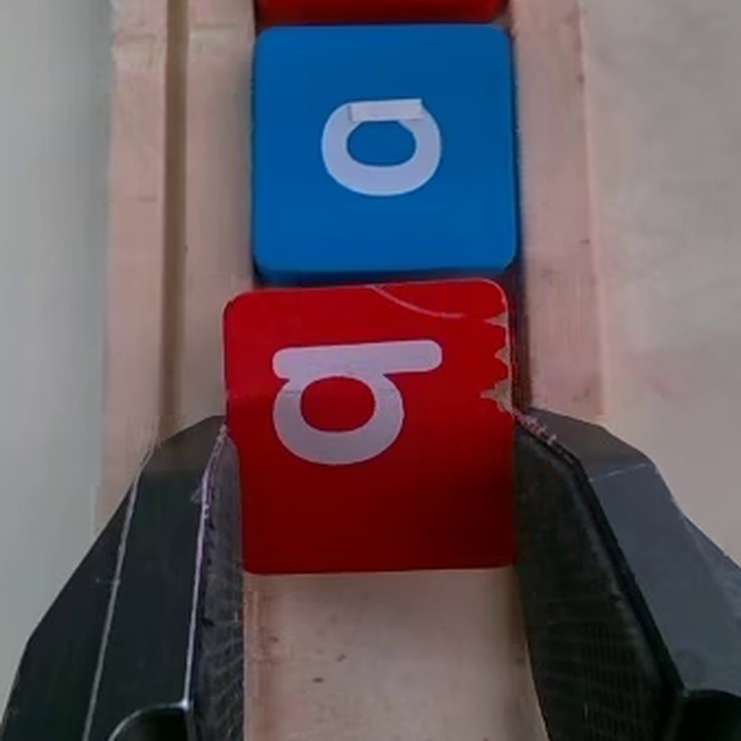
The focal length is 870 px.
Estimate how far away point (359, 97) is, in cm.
10.4
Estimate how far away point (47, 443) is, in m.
0.106
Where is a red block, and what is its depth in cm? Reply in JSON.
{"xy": [368, 390], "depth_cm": 9.3}
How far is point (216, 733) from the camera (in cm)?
6.4
